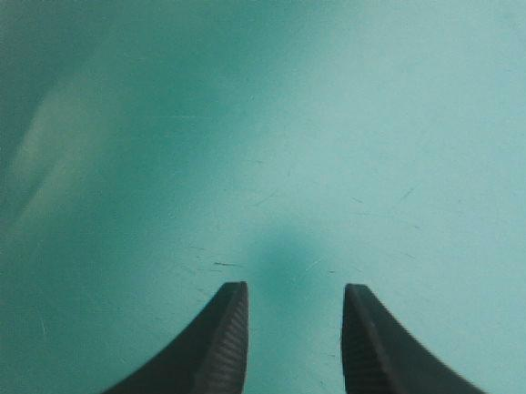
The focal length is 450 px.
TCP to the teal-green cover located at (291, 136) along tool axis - 22.8 cm.
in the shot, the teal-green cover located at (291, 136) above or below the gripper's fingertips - Above.
